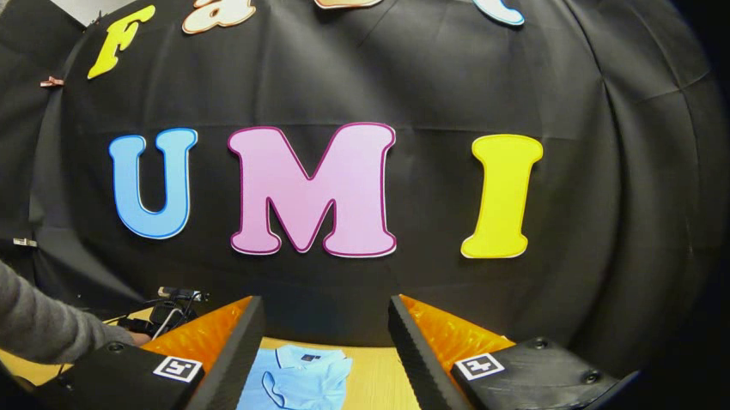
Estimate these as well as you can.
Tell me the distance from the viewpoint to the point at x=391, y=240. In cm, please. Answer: Around 56 cm.
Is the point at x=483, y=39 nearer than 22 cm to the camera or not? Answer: No.
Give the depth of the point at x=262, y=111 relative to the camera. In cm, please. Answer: Around 53 cm.
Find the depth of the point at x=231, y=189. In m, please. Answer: Around 0.54 m.
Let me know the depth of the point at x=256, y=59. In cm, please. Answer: Around 52 cm.
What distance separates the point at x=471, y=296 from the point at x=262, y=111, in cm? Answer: Around 68 cm.
